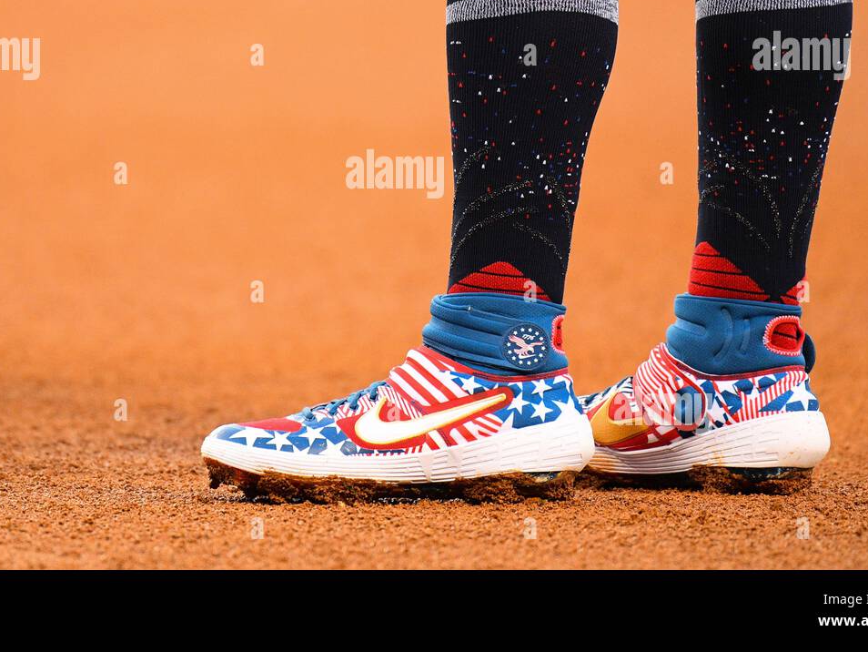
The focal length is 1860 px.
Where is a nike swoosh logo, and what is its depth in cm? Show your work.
Position in the image: (423, 422)
Edge pixels: (355, 434), (509, 400)
Span in pixels = sqrt((509 - 355)**2 + (434 - 400)**2) = 158 px
True span ~ 12.2 cm
Depth = focal length * true span / span in pixels = 1860 * 12.2 / 158 = 143.6 cm
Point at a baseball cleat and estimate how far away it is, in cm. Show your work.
Position in the image: (429, 420)
Edge pixels: (213, 481), (568, 381)
Span in pixels = sqrt((568 - 213)**2 + (481 - 381)**2) = 369 px
True span ~ 28.6 cm
Depth = focal length * true span / span in pixels = 1860 * 28.6 / 369 = 144.2 cm
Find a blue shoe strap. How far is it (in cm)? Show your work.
Position in the image: (736, 335)
Edge pixels: (668, 329), (812, 343)
Span in pixels = sqrt((812 - 668)**2 + (343 - 329)**2) = 145 px
True span ~ 11.9 cm
Depth = focal length * true span / span in pixels = 1860 * 11.9 / 145 = 152.6 cm
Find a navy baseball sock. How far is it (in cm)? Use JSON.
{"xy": [764, 73], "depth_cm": 151.1}
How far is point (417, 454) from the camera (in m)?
1.441
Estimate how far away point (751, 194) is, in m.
1.525
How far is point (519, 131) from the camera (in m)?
1.418
